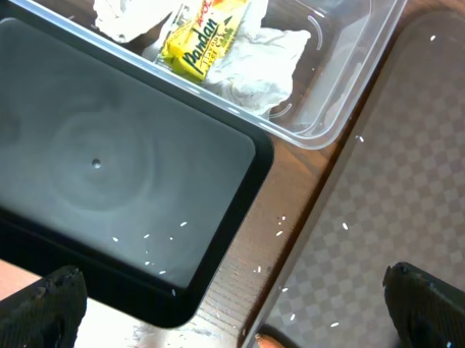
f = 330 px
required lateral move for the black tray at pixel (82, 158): left
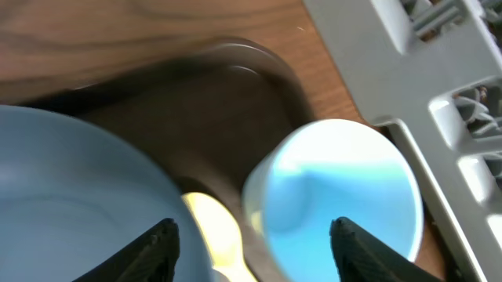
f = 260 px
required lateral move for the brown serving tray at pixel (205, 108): left
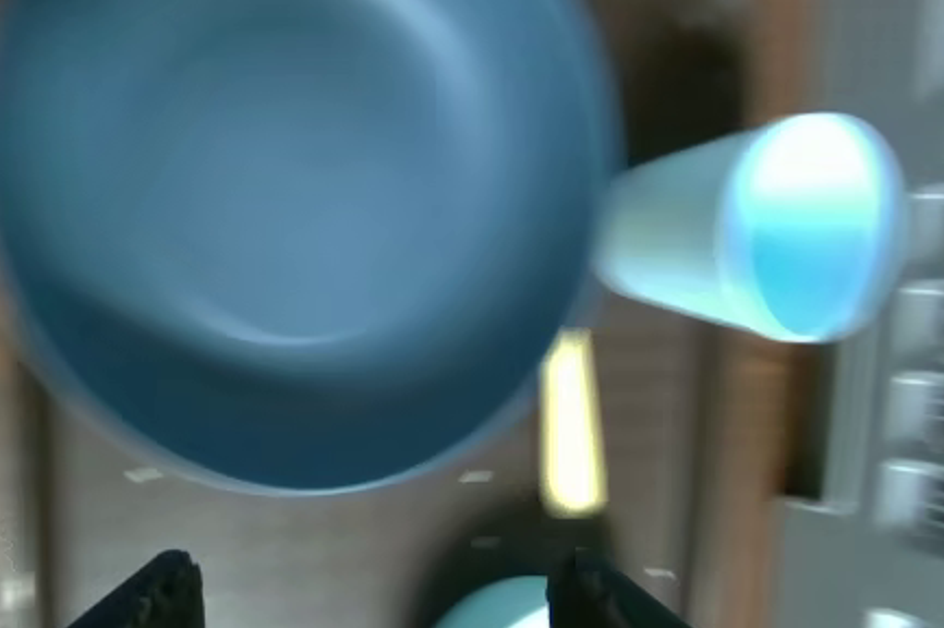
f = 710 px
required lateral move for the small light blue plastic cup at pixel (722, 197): right
